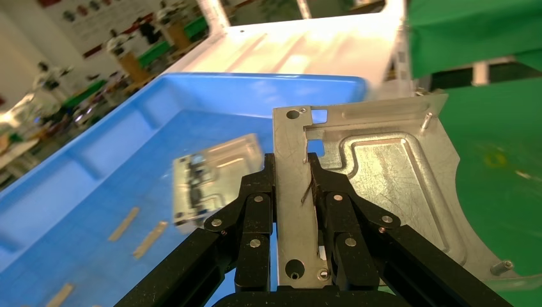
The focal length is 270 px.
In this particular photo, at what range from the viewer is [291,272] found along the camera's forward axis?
0.119 metres
